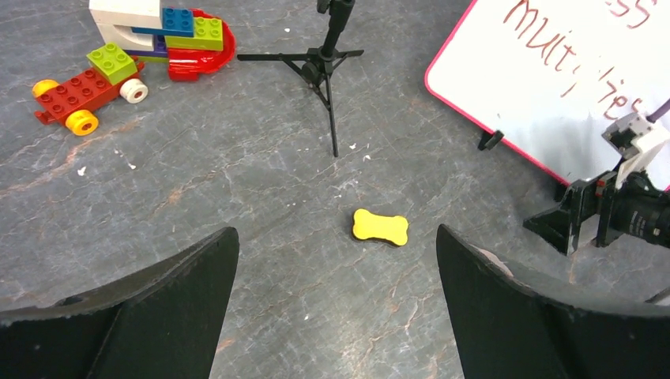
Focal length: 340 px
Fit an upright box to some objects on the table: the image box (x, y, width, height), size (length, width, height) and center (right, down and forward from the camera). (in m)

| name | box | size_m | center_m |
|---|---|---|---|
| red toy block vehicle | [32, 62, 116, 75] | [0.109, 0.061, 0.032] | [-0.260, -0.095, 0.376] |

